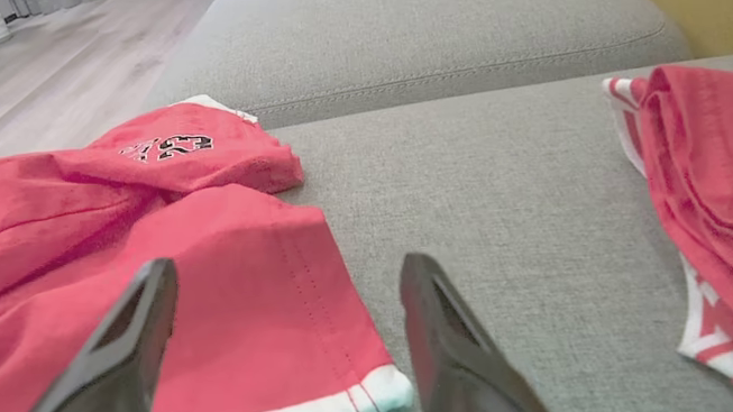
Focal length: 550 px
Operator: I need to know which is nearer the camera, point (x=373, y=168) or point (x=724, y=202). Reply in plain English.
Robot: Of point (x=373, y=168) and point (x=724, y=202), nearest the camera position is point (x=724, y=202).
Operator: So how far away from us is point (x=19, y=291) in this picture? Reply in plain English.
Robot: From where the picture was taken, point (x=19, y=291) is about 21.3 cm away.
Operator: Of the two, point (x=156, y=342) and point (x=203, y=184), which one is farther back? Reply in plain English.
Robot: Seen from the camera, of point (x=156, y=342) and point (x=203, y=184) the further one is point (x=203, y=184).
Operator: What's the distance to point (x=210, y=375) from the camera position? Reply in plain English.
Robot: Looking through the camera, point (x=210, y=375) is about 17.3 cm away.
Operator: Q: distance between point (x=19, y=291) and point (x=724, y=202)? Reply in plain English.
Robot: The estimated distance from point (x=724, y=202) to point (x=19, y=291) is 25.8 cm.
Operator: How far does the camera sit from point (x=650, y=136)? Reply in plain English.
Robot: The distance from the camera to point (x=650, y=136) is 21.9 cm.
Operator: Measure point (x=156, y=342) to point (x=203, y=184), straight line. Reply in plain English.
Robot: The actual distance between point (x=156, y=342) and point (x=203, y=184) is close to 18.0 cm.
